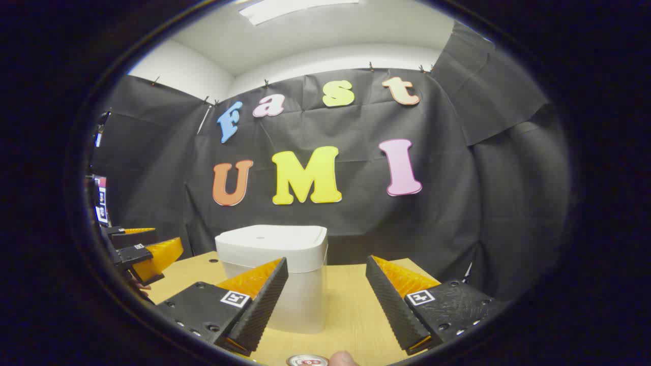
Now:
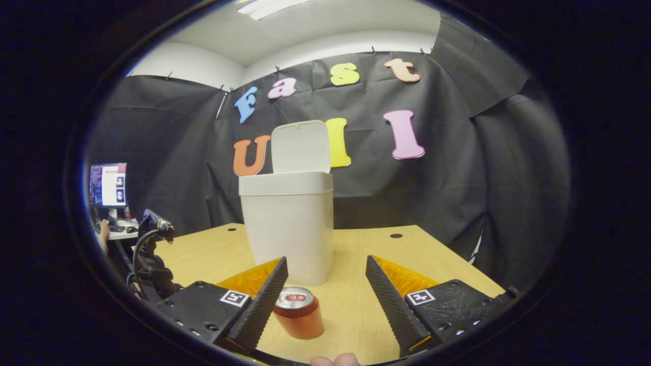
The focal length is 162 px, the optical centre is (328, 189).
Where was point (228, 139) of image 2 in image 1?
[208, 159]
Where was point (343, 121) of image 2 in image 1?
[334, 150]
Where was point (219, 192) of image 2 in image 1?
[199, 218]
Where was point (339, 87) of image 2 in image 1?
[331, 108]
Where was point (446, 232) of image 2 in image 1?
[438, 263]
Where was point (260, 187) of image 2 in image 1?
[247, 259]
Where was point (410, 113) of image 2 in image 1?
[408, 142]
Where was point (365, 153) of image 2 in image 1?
[357, 188]
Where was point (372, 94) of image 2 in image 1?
[366, 119]
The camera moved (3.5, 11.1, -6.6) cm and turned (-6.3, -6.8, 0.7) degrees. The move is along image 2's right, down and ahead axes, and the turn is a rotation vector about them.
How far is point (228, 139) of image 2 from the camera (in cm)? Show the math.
Same point in image 1: (208, 159)
Lens distortion: too large to triangulate
Depth ≈ 103.2 cm
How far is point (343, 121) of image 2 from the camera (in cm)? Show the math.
Same point in image 1: (334, 150)
Lens distortion: too large to triangulate
Depth ≈ 80.0 cm
